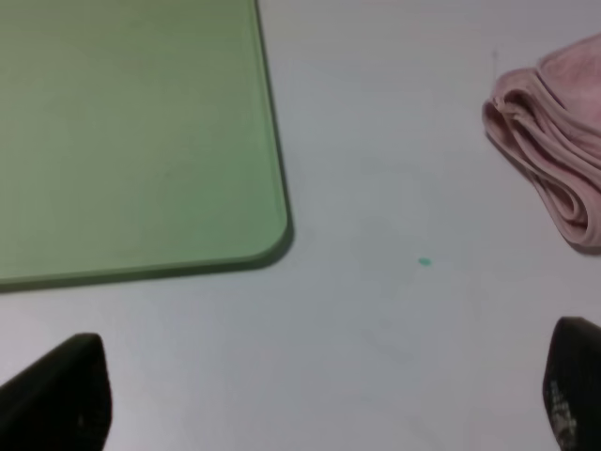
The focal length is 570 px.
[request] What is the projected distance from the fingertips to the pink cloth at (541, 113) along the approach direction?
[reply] 0.330m
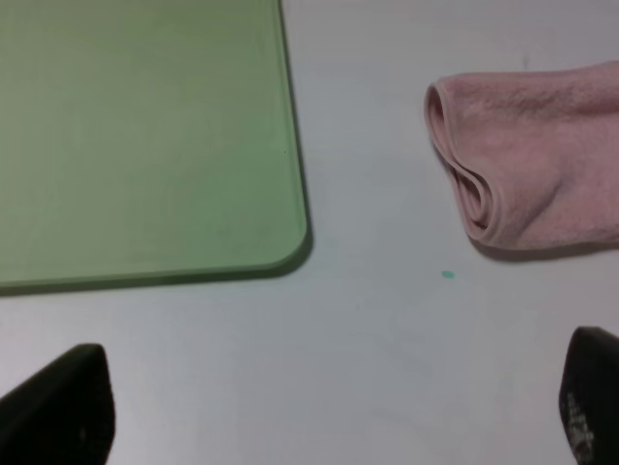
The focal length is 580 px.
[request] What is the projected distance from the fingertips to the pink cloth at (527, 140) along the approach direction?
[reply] 0.361m
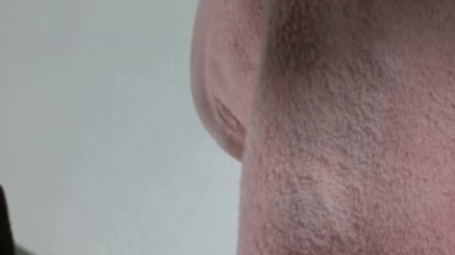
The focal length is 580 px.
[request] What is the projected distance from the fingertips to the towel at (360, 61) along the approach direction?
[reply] 0.058m
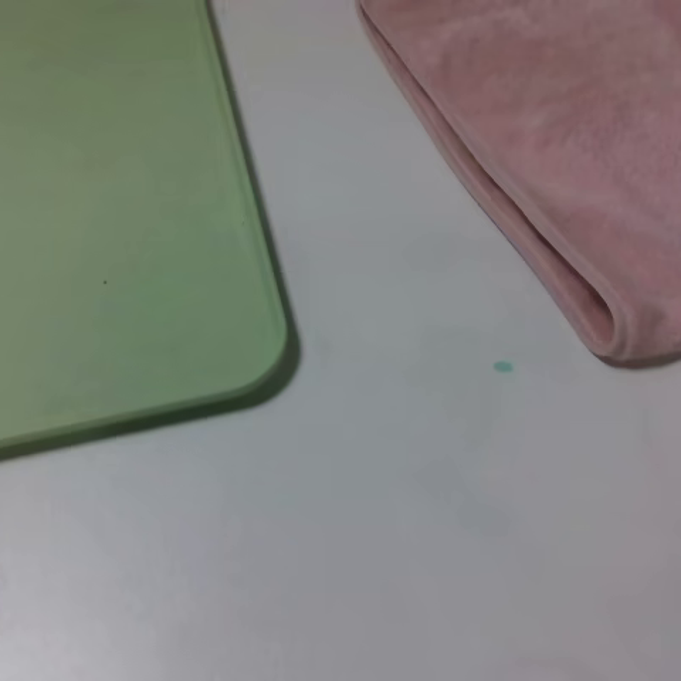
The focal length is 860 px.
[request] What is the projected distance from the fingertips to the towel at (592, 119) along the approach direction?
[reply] 0.381m
